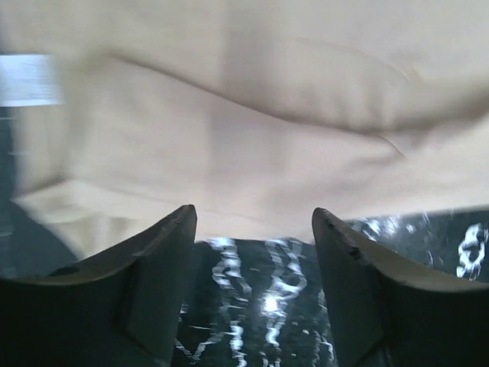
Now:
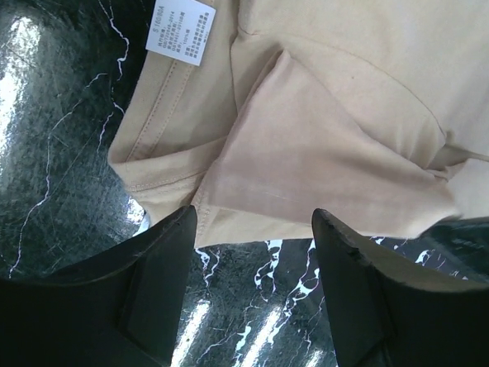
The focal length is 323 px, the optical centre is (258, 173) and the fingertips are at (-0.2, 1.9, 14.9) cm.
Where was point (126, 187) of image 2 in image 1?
[41, 212]
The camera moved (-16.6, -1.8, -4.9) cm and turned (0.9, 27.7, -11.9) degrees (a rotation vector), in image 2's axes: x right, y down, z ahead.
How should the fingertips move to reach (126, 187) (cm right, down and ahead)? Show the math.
Same point in image 1: (41, 212)
Lens distortion: small
Without the rotation = (41, 212) rotated by (-0.9, -27.7, 11.9) degrees = (-348, 144)
Disparity in x = -348 − 126 = -474 px
Pixels from centre = -348 − 258 = -606 px
Depth = (focal length × move right − pixels from centre × move ahead) / disparity = (323 × (-16.6) − (-606) × (-4.9)) / (-474) = (-5361.8 − 2969.4) / (-474) = -8331.2 / (-474) = 17.6 cm
Right of the camera = (x − centre x) × depth / focal length = (126 − 258) × 17.6 / 323 = -7.2 cm
Down from the camera = (y − centre y) × depth / focal length = (187 − 173) × 17.6 / 323 = 0.8 cm
Offset = (right, down, depth) − fingertips = (-7.2, 0.8, 17.6) − (-0.2, 1.9, 14.9) = (-7.0, -1.1, 2.7) cm
If I closed now, would that point be between the fingertips? no
